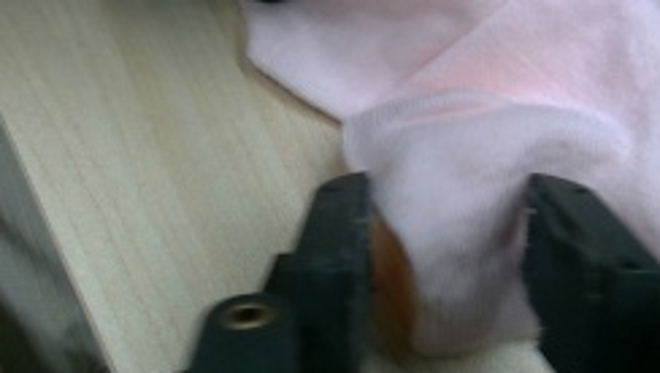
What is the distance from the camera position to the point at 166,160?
0.121m

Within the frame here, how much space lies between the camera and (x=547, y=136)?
0.091 m

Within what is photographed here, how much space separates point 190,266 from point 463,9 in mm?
69

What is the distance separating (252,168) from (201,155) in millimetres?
11

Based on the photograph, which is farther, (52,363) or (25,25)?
(52,363)

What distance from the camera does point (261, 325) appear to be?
2.49 inches

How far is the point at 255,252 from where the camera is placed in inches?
4.53

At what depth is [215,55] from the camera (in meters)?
0.131

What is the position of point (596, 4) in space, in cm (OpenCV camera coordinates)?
(4.4, -3.0, 9.3)

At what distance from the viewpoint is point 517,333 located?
10.7cm

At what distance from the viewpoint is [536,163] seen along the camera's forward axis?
0.301 ft

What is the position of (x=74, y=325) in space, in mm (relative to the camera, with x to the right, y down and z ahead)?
(-73, 40, 179)

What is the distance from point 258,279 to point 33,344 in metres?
0.097

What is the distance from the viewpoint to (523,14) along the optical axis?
0.321ft

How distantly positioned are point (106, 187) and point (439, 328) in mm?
69

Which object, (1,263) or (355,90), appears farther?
(1,263)

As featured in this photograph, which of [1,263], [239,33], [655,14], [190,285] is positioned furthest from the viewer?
[1,263]

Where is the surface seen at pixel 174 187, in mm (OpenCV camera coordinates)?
(-30, 0, 119)

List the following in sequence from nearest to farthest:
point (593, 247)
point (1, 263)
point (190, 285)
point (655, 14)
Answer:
point (593, 247) < point (655, 14) < point (190, 285) < point (1, 263)

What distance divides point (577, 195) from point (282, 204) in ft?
0.192

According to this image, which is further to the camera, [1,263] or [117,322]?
[1,263]

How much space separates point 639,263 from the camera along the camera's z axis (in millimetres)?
64

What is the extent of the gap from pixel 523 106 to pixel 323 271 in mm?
49
